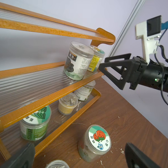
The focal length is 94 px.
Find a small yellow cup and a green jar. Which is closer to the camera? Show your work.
Small yellow cup: at (67, 106), depth ≈ 35.6 cm
Green jar: at (33, 128), depth ≈ 24.6 cm
Comparison: 24.6 < 35.6
Closer: green jar
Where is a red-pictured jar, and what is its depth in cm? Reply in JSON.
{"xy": [96, 142], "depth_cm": 27.6}
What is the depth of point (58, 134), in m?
0.32
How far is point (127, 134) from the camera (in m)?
0.46
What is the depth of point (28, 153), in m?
0.08
